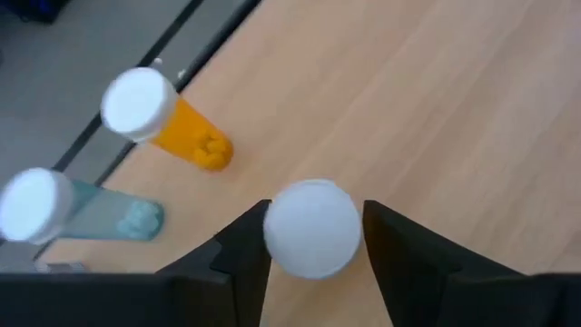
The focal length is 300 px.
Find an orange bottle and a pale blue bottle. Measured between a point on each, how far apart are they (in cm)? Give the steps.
Orange bottle: pixel (172, 127), depth ≈ 11.2 cm
Pale blue bottle: pixel (73, 213), depth ≈ 10.7 cm
Difference across the image ≈ 4.7 cm
Depth difference = 11.2 − 10.7 = 0.5 cm
Total distance = √(difference across the image² + depth difference²) = √(4.7² + 0.5²) = 4.7 cm
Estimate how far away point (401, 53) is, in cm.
15.1
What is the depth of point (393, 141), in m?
0.140
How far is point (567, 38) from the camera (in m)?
0.133
